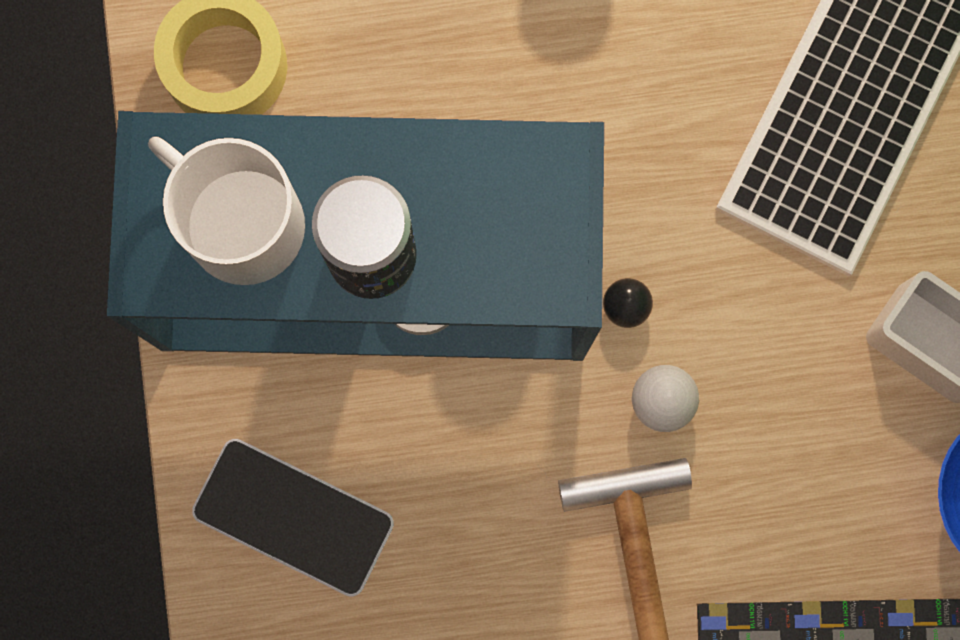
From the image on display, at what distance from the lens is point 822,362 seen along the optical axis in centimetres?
141.1

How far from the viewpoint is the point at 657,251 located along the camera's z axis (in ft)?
4.673

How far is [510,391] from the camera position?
1.407 metres

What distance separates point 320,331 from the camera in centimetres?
140.3

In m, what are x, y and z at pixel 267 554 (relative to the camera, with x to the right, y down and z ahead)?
(-0.180, 0.198, 1.378)

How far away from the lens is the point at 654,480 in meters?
1.370

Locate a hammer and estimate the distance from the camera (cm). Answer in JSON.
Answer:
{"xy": [633, 527], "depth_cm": 136.5}

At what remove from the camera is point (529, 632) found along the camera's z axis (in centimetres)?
137.8

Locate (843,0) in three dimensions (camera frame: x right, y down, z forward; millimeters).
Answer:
(322, -283, 1443)

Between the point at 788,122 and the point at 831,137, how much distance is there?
39mm

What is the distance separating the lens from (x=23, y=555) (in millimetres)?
2169

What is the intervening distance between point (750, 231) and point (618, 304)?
0.476 feet

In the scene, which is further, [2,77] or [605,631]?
[2,77]

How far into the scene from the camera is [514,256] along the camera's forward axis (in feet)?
3.965

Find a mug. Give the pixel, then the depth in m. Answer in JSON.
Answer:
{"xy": [232, 209], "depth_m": 1.209}

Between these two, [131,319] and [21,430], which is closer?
[131,319]

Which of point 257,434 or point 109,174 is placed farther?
point 109,174

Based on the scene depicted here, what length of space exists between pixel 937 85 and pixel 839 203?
139 millimetres

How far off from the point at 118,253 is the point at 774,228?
0.563m
